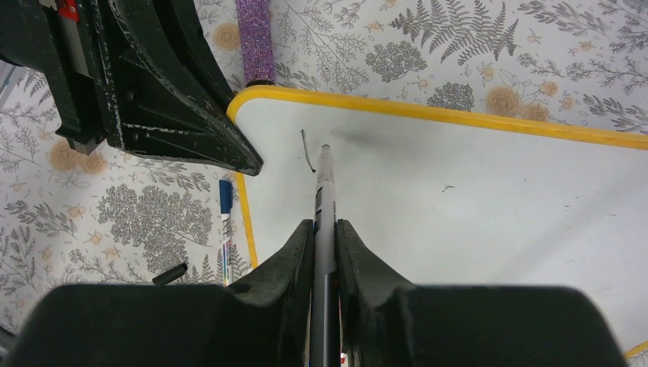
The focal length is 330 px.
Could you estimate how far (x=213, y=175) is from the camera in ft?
1.357

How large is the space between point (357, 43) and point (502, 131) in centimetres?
29.6

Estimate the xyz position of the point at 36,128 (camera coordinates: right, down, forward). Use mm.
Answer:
(-392, -80, 440)

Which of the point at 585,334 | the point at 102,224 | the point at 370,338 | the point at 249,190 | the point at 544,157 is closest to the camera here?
the point at 585,334

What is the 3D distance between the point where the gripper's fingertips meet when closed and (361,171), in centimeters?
6.7

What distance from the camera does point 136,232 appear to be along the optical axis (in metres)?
0.414

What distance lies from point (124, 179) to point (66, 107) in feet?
0.964

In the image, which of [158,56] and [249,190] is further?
[249,190]

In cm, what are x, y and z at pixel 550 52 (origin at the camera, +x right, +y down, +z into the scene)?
(27.3, -16.5, 40.0)

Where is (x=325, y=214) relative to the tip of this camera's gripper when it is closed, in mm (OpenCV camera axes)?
(0, -7, -6)

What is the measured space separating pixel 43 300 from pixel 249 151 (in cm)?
17.2

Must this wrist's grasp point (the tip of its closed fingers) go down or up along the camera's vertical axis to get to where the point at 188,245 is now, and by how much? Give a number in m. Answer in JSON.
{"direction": "down", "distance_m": 0.054}

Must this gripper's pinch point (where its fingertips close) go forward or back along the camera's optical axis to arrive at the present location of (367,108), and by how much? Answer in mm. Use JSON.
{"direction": "forward", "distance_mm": 27}

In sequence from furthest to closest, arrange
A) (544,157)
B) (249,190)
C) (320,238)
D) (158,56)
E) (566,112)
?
(566,112), (249,190), (544,157), (158,56), (320,238)

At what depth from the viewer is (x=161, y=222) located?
0.413 metres

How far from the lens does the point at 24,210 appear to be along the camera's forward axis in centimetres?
42.8

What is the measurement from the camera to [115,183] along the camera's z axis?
42.3 centimetres

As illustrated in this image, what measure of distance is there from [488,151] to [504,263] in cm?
10.6

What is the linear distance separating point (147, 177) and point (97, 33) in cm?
31.6

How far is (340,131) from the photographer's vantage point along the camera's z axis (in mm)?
189

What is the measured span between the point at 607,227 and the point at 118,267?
48.8cm

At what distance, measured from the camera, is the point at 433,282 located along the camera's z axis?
27.4 cm

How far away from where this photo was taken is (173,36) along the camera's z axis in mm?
166

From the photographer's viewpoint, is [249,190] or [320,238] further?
[249,190]

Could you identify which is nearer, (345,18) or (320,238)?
(320,238)

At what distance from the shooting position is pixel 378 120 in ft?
0.589

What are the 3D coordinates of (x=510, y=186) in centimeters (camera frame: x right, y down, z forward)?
(10.8, 0.0, 19.5)
